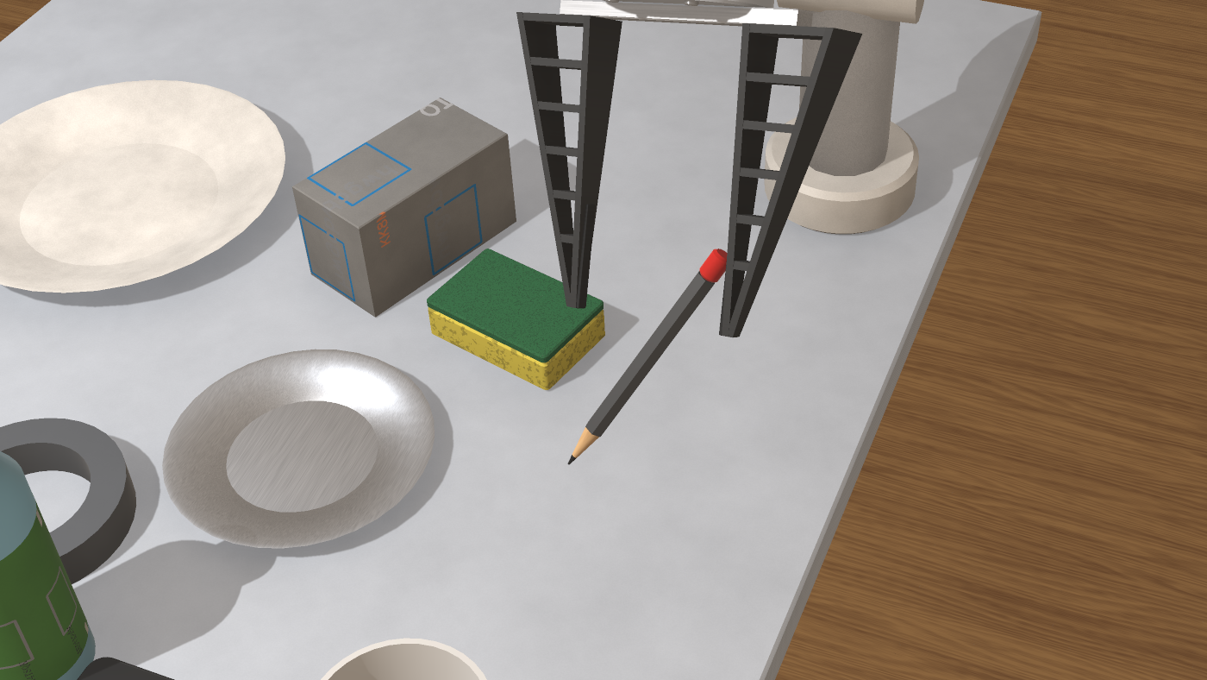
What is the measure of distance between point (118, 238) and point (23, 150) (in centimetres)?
12.6

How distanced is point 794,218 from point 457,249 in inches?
8.85

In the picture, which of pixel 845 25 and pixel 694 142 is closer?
pixel 845 25

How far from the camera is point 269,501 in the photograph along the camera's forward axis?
2.992 feet

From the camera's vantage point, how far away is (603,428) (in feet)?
1.978

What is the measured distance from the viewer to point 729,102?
1.185m

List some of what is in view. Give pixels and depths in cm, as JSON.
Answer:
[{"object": "sponge", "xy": [515, 318], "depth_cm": 97.7}, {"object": "plate", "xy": [298, 449], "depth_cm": 94.1}]

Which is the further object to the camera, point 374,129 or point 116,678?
point 374,129

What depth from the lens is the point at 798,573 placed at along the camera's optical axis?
0.865 meters

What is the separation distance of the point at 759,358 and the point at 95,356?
0.417 m

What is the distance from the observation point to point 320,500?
0.911 metres

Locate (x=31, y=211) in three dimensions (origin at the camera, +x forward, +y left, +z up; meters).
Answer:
(1.116, 0.397, 0.089)

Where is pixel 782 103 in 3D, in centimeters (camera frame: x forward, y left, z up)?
(118.1, -13.1, 17.4)

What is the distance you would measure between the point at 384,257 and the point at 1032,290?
1507 mm

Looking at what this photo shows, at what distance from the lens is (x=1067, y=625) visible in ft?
6.186

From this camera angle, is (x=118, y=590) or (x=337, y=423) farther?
(x=337, y=423)

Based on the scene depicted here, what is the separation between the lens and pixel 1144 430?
2105 mm

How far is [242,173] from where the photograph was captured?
3.702 ft
